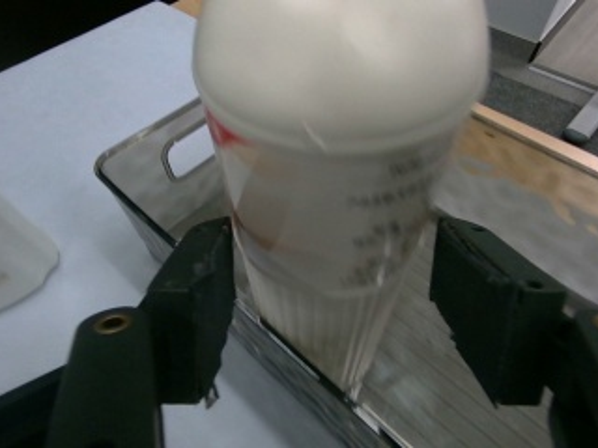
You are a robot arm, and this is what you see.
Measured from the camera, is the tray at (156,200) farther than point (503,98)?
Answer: No
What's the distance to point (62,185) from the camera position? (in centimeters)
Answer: 28.6cm
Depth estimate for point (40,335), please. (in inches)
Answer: 8.7in
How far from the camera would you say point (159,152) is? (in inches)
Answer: 8.6in
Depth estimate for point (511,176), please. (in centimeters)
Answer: 21.3cm
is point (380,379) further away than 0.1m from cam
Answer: Yes
